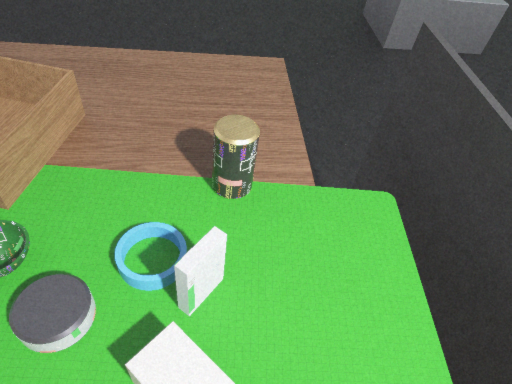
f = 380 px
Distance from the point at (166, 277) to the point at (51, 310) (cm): 13.1
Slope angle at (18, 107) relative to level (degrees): 1
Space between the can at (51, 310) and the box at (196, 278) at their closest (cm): 9.8
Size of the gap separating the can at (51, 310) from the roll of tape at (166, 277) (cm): 4.1
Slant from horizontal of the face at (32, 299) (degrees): 0
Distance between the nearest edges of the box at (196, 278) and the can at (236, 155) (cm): 13.0
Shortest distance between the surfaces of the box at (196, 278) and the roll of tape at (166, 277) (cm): 2.9
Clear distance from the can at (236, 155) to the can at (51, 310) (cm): 23.2
